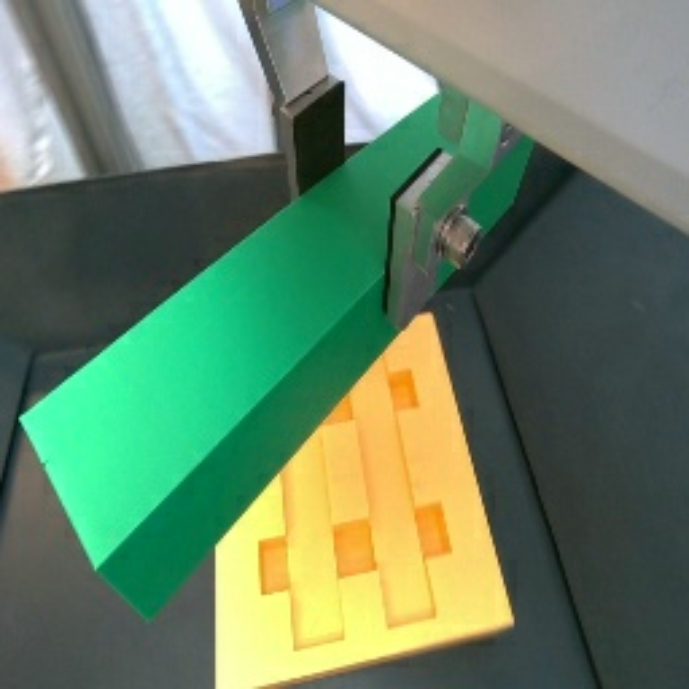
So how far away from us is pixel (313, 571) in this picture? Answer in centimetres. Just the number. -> 34.8
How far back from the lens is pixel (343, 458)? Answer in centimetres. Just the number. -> 37.9
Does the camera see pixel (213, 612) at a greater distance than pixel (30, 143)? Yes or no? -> No
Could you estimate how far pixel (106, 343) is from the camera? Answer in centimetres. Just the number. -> 49.0
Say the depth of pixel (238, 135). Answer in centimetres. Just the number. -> 51.6
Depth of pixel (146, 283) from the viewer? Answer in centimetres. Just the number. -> 45.7
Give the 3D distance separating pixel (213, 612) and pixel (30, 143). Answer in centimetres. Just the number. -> 40.0
